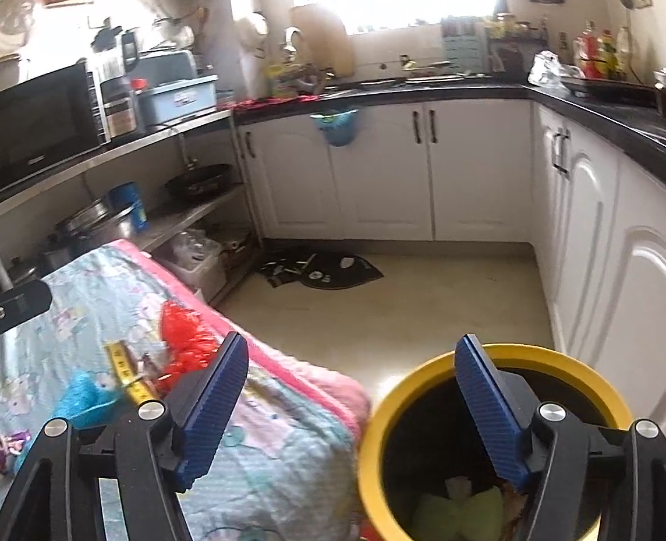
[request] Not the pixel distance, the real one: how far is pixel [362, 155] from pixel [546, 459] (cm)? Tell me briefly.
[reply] The distance from pixel [362, 155] to pixel [546, 459] is 143.8 centimeters.
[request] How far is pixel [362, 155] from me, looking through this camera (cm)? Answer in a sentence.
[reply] From where the picture was taken, pixel [362, 155] is about 139.9 centimeters away.
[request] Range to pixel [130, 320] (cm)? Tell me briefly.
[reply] Along the camera's viewing axis, pixel [130, 320] is 44.4 centimeters out.
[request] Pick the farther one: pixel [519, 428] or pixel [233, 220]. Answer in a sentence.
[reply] Seen from the camera, of pixel [519, 428] and pixel [233, 220] the further one is pixel [233, 220].
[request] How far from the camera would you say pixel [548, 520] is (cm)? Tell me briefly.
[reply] The image puts pixel [548, 520] at a depth of 4.1 centimeters.
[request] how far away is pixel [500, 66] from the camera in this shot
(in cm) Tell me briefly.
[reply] Pixel [500, 66] lies at roughly 136.9 centimeters from the camera.
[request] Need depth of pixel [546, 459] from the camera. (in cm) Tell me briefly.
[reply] Pixel [546, 459] has a depth from the camera of 5.6 centimeters.
